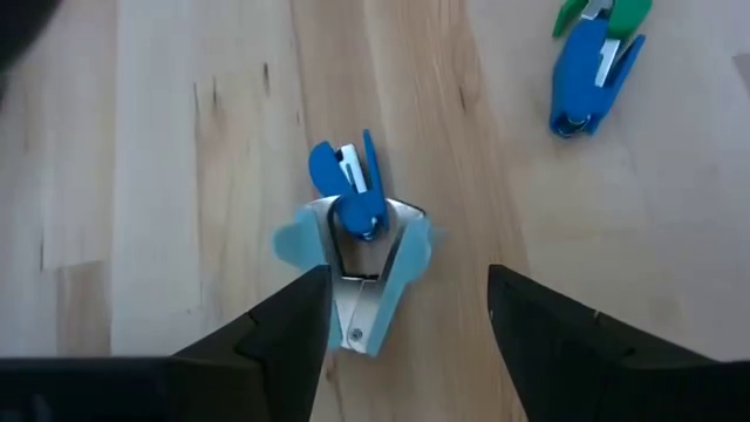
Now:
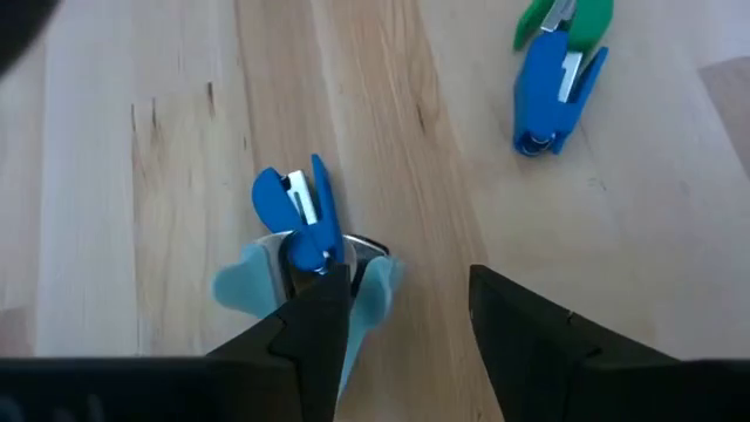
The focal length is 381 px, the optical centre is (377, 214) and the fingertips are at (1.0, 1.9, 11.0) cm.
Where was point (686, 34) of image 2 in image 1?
[724, 22]
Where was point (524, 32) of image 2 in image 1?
[565, 19]
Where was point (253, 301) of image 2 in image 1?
[303, 257]
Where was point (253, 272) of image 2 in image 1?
[304, 231]
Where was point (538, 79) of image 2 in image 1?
[576, 64]
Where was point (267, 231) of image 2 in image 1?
[318, 199]
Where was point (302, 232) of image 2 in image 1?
[350, 197]
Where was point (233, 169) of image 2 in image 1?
[286, 139]
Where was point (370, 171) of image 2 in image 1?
[414, 146]
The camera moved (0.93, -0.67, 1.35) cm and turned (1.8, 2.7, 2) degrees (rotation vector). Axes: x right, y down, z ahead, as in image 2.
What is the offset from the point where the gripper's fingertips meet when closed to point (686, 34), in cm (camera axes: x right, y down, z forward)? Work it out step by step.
Match in image 1: (724, 22)
Lens distortion: small
Without the rotation = (724, 22) rotated by (-1.8, -2.7, -2) degrees = (681, 33)
Shift in x = 681 - 686 = -5 px, too small to triangulate
Depth ~ 13.5 cm
Right of the camera ~ 11.1 cm
Down from the camera ~ -6.5 cm
Offset = (right, down, depth) - fingertips = (11.1, -6.5, 13.5) - (1.0, 1.9, 11.0) = (10.1, -8.4, 2.5) cm
Would closing now pinch that exact spot? no
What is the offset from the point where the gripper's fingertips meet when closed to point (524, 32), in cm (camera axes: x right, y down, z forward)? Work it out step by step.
Match in image 1: (565, 19)
Lens distortion: small
Without the rotation = (565, 19) rotated by (-1.8, -2.7, -2) degrees = (534, 32)
Shift in x = 534 - 524 = 10 px
Pixels from centre = 534 - 377 = 157 px
Depth = (focal length * move right - pixels from centre * move ahead) / shift = (381 * 0.93 - 157 * 1.35) / 10 = (354.33 - 211.95) / 10 = 142.38 / 10 = 14.2 cm
Right of the camera = (x - centre x) * depth / focal length = (524 - 377) * 14.2 / 381 = 5.5 cm
Down from the camera = (y - centre y) * depth / focal length = (32 - 214) * 14.2 / 381 = -6.8 cm
Offset = (right, down, depth) - fingertips = (5.5, -6.8, 14.2) - (1.0, 1.9, 11.0) = (4.5, -8.7, 3.2) cm
Would closing now pinch that exact spot? no
